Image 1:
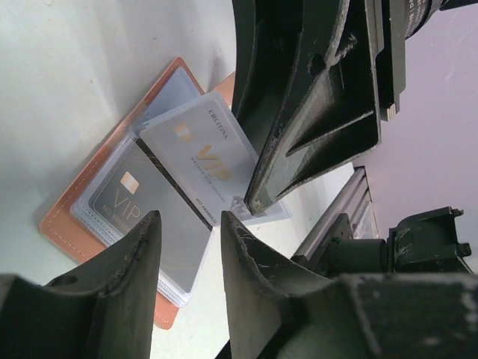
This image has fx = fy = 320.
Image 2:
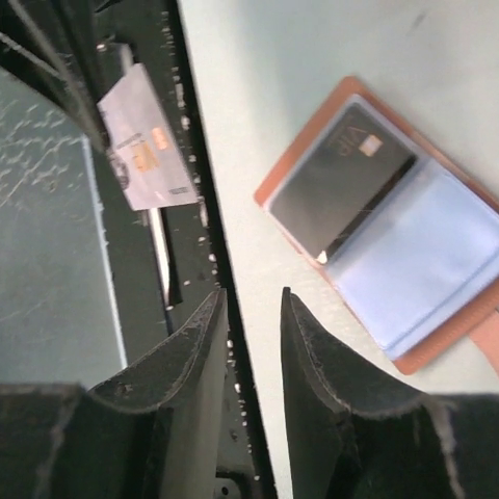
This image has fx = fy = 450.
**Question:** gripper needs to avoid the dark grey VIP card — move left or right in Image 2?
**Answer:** left

